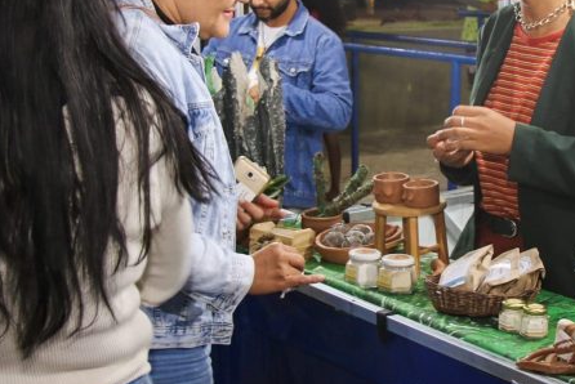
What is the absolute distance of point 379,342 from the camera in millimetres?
2547

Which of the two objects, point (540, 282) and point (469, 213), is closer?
point (540, 282)

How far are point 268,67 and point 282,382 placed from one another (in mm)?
1191

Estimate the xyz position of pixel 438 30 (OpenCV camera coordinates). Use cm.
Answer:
(285, -304, 1922)

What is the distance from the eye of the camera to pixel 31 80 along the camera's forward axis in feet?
4.44

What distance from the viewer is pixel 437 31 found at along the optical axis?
19.0 metres

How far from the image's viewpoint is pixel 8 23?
53.3 inches

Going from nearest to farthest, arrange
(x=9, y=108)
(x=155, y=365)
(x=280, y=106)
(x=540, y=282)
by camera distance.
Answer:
(x=9, y=108) < (x=155, y=365) < (x=540, y=282) < (x=280, y=106)

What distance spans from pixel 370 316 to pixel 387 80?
378 inches

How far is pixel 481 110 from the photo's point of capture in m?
2.45

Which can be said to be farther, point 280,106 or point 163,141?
point 280,106

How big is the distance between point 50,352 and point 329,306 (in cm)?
132

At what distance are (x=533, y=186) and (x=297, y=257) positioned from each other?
0.67 metres

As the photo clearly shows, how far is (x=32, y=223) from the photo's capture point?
1374 mm

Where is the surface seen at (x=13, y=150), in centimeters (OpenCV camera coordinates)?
(-36, -6, 135)

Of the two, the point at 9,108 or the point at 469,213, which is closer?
the point at 9,108

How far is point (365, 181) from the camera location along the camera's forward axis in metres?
3.28

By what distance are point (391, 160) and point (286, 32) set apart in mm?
5110

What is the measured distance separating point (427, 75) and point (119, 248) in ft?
36.9

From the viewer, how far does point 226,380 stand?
3176 mm

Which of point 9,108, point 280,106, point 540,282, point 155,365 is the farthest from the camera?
point 280,106

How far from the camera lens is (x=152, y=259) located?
1.65 m

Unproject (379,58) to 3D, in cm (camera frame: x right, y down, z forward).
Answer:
(118, -170, 1306)
